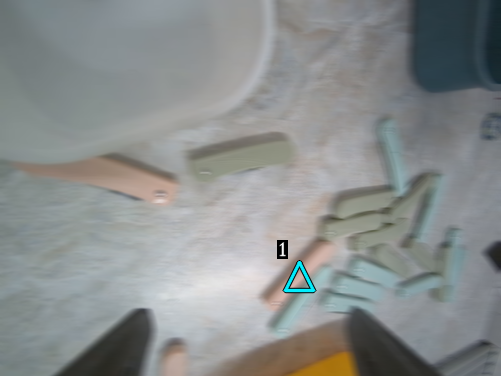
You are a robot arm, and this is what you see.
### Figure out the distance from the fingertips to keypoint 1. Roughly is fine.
6 inches

